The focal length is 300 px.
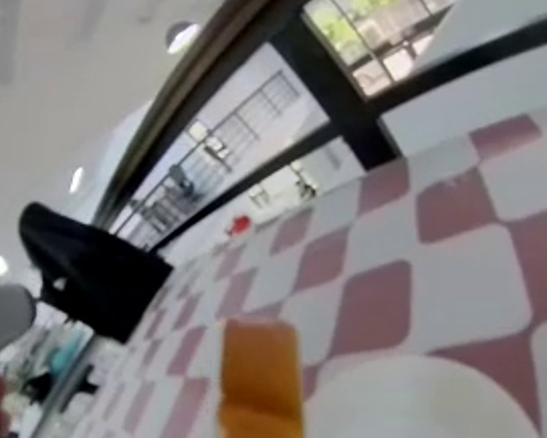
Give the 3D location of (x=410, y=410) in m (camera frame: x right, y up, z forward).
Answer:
(0.075, -0.096, 0.130)

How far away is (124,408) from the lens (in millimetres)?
377

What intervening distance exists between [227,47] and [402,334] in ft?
1.459

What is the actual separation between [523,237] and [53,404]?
1.470 metres

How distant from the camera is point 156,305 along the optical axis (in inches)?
25.51

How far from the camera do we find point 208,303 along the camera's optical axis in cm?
43.1

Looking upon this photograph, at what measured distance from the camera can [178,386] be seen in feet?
1.035

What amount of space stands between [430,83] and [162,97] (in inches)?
17.12

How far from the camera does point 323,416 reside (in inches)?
6.25

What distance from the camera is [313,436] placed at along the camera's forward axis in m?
0.151

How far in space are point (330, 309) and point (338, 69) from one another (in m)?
0.323

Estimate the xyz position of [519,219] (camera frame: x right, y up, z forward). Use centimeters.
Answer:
(16.6, 1.1, 18.2)

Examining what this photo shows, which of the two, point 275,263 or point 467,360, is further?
point 275,263

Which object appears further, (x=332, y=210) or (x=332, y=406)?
(x=332, y=210)

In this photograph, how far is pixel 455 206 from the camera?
0.770ft

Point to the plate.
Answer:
[445,430]

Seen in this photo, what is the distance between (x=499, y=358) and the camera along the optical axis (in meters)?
0.124

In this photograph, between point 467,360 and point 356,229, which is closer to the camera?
point 467,360
